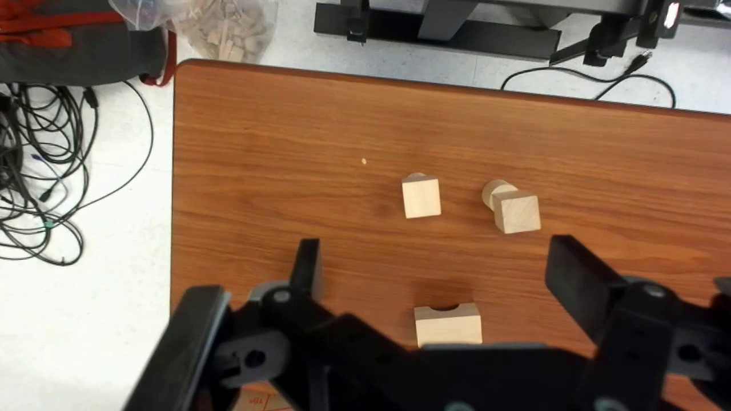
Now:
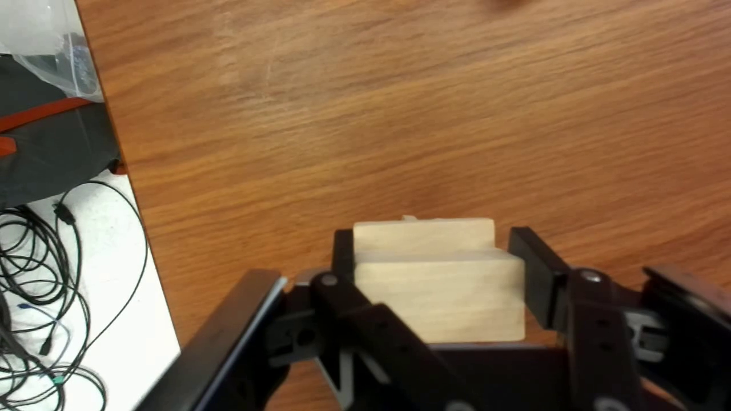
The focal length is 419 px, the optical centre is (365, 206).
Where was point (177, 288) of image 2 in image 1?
[182, 275]
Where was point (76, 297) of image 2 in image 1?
[81, 166]
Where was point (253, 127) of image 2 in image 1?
[246, 216]
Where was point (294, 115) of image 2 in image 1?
[269, 219]
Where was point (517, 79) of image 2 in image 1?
[382, 247]
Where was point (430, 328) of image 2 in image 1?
hidden
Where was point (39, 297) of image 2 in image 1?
[50, 155]
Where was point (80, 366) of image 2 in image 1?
[68, 220]
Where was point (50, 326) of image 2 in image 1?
[53, 181]
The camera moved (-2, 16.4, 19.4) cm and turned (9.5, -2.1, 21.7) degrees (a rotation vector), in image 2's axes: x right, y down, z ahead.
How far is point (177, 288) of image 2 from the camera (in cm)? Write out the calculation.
Match in image 1: (182, 275)
Lens distortion: small
With the camera's turn undone = (182, 275) rotated by (-9.5, 2.1, -21.7) degrees = (243, 410)
Disparity in y = 410 − 288 = 122 px
Pixels from centre = 410 − 206 = 204 px
Depth = (focal length × move down − pixels from centre × move ahead) / disparity = (419 × 16.4 − 204 × 19.4) / 122 = (6871.6 − 3957.6) / 122 = 2914 / 122 = 23.9 cm
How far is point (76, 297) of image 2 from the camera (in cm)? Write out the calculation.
Match in image 1: (81, 166)
Lens distortion: small
With the camera's turn undone = (81, 166) rotated by (-9.5, 2.1, -21.7) degrees = (116, 339)
Disparity in y = 339 − 297 = 42 px
Pixels from centre = 339 − 206 = 133 px
Depth = (focal length × move down − pixels from centre × move ahead) / disparity = (419 × 16.4 − 133 × 19.4) / 42 = (6871.6 − 2580.2) / 42 = 4291.4 / 42 = 102.2 cm
